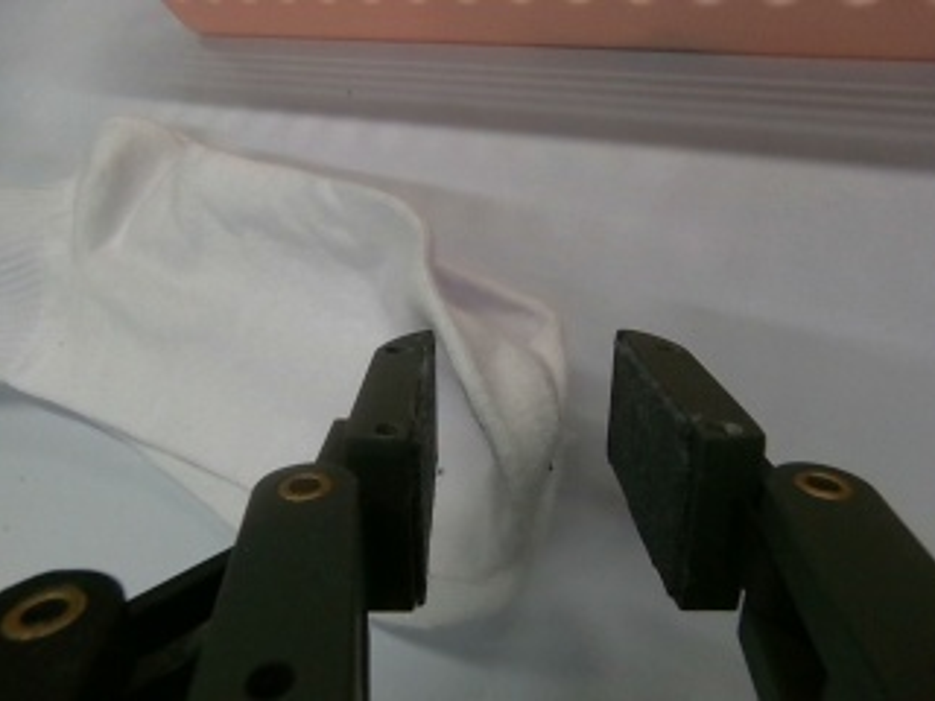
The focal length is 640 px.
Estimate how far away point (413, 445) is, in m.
0.074
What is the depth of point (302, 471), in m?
0.072
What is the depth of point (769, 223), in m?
0.139
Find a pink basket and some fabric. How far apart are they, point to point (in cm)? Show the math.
Pink basket: pixel (930, 30), depth ≈ 13.2 cm
Fabric: pixel (176, 290), depth ≈ 17.5 cm
Offset across the image ≈ 18.5 cm
Depth offset = 17.5 − 13.2 = 4.3 cm
Total distance = √(offset across the image² + depth offset²) = √(18.5² + 4.3²) = 19.0 cm
